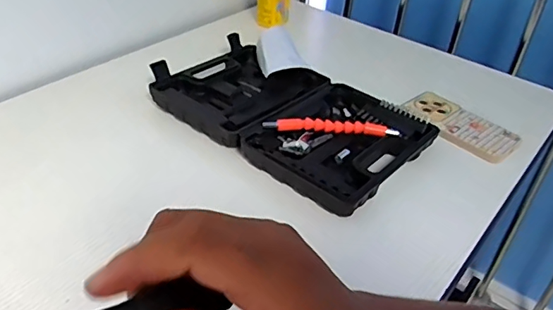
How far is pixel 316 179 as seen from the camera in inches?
22.87

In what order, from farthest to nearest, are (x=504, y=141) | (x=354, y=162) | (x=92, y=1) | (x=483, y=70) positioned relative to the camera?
(x=92, y=1), (x=483, y=70), (x=504, y=141), (x=354, y=162)

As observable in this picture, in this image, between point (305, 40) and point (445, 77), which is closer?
point (445, 77)

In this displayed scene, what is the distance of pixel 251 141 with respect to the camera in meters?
0.615

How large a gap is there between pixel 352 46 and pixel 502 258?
2.170 ft

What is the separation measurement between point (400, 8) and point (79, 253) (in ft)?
3.167

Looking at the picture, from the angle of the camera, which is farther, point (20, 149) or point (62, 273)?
point (20, 149)

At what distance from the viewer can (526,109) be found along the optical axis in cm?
94.1

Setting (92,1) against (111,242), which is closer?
(111,242)

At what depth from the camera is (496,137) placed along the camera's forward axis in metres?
0.699

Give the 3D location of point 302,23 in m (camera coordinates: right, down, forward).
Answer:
(0.059, -0.292, 1.129)

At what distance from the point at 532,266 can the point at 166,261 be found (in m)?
1.287

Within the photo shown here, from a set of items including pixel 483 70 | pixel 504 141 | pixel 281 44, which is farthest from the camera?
pixel 483 70

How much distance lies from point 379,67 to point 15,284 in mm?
823

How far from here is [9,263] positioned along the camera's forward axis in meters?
0.475

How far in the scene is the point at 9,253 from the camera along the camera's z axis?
48.5 centimetres

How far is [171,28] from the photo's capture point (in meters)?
1.381

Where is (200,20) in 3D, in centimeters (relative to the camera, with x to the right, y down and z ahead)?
(-20.4, -36.3, 136.5)

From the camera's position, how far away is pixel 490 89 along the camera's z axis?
3.093 feet

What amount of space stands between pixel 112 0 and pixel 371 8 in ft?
2.203

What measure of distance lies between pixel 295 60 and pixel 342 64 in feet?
1.180

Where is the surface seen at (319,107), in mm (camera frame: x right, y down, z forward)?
(60, -67, 714)

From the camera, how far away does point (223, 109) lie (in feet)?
2.294
